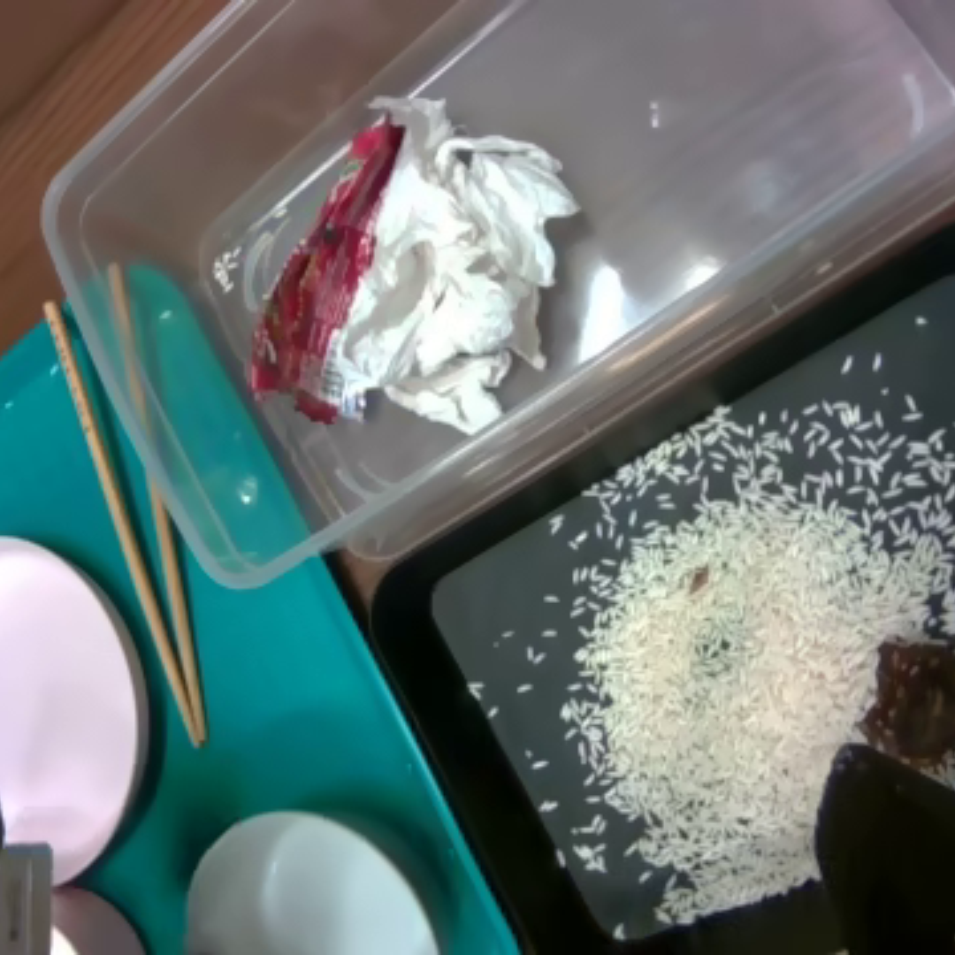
Forward distance along the gripper's axis, fingertips to the chopstick @ (x=136, y=569) (centimetres)? Roughly is fine. Number only.
30

Forward distance along the gripper's axis, fingertips to the white plate @ (x=301, y=892) (centimetres)? Roughly is fine. Number only.
21

left or right to line up w/ the white plate @ (x=301, y=892)?
left

Find how much the white plate @ (x=301, y=892) is above or below the end effector axis, per the wrist camera. Give it in centimetres. Roughly is fine. Number only. Count up as positive.
-27

Looking at the image, does the chopstick @ (x=136, y=569) sit to the right of the end effector? Answer yes or no.
no

